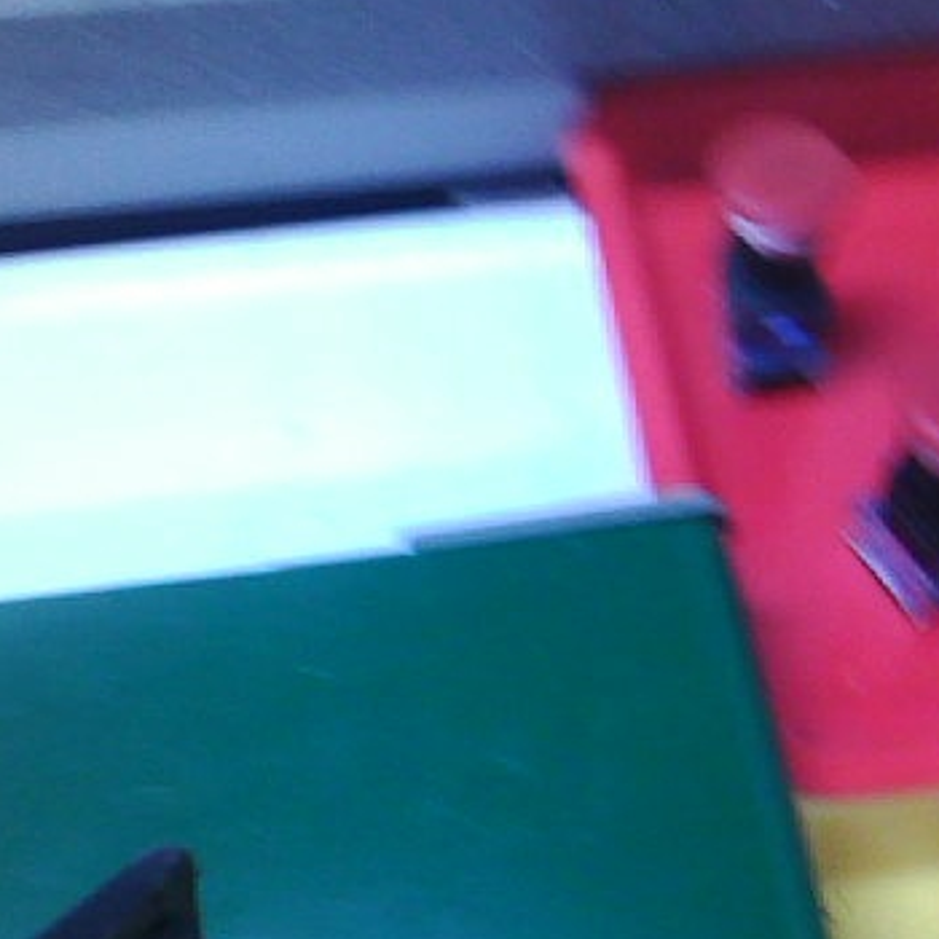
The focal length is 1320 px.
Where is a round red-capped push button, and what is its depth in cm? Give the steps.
Pixel: (782, 175)
Edges: (741, 220), (813, 127)
Apparent span = √((813 - 741)² + (220 - 127)²) = 118 px
True span ≈ 3.4 cm
Distance from the camera = focal length · true span / apparent span = 1320 · 3.4 / 118 = 38.0 cm
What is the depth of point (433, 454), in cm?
41.4
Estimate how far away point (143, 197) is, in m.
0.452
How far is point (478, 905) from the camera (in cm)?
27.2
